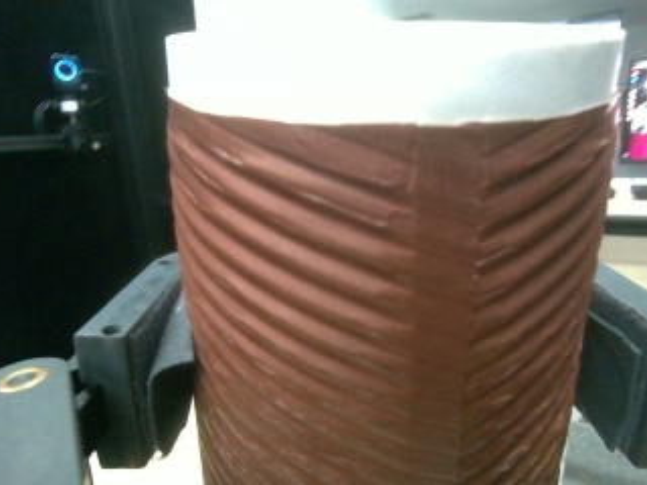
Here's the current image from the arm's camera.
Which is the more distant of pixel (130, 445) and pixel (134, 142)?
Pixel (134, 142)

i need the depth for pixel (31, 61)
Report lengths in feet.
4.0 ft

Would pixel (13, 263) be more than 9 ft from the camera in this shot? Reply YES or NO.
NO

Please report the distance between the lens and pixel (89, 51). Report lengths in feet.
4.3 ft

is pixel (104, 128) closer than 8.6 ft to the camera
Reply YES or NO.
YES

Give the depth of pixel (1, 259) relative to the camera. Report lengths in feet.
4.0 ft

